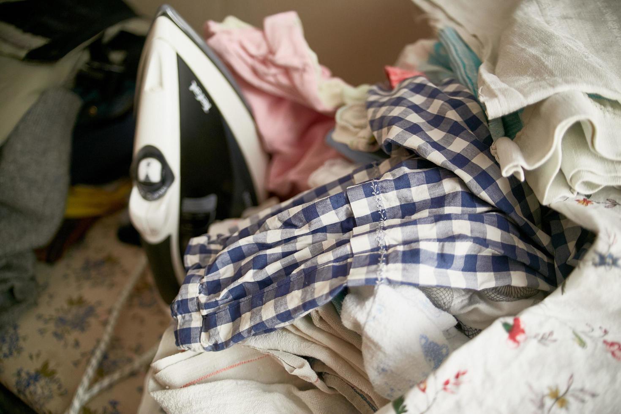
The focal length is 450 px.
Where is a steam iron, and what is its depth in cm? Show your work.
Position in the image: (189, 146)
Edges: (171, 300), (176, 12)
Size in the image = √((176 − 171)² + (300 − 12)²) = 288 px
Physical size ≈ 28.2 cm
Depth = focal length × physical size / size in the image = 450 × 28.2 / 288 = 44.1 cm
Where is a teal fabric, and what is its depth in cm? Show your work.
Position in the image: (469, 75)
Edges: (438, 34), (515, 136)
Size in the image = √((515 − 438)² + (136 − 34)²) = 128 px
Physical size ≈ 11.1 cm
Depth = focal length × physical size / size in the image = 450 × 11.1 / 128 = 39.0 cm
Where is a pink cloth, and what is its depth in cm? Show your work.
Position in the image: (281, 96)
Edges: (257, 28), (307, 189)
Size in the image = √((307 − 257)² + (189 − 28)²) = 169 px
Physical size ≈ 17.9 cm
Depth = focal length × physical size / size in the image = 450 × 17.9 / 169 = 47.7 cm
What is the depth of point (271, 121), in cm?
51.9
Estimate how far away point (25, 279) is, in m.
0.51
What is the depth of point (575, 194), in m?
0.27
